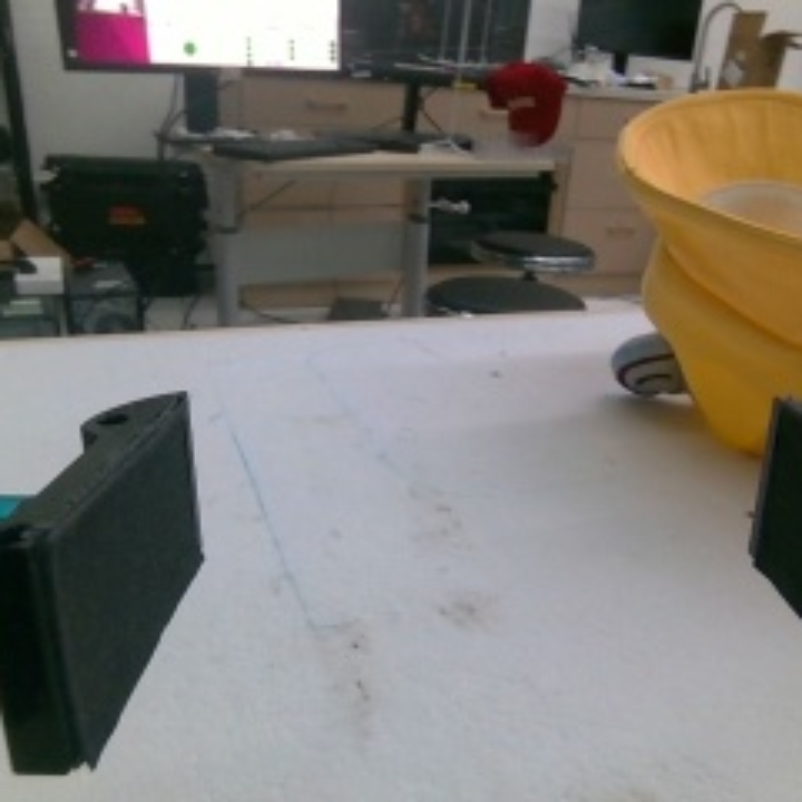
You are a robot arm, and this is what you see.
[request] Which lateral direction should the hat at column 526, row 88 be displaced in so that it is horizontally centred in the frame, the camera remaining stationary?
[reply] left
[request] Is the hat more than 30 cm in width?
[reply] no
[request] Tell me whether the yellow cloth at column 786, row 322 needs to go down or up in the image to reach the hat.
[reply] up
[request] Does the yellow cloth at column 786, row 322 have to shift right or left so it's in the horizontal middle of the photo?
[reply] left
[request] In camera depth, does carrying the yellow cloth at column 786, row 322 to the hat take it farther from the lens or closer to the lens?
[reply] farther
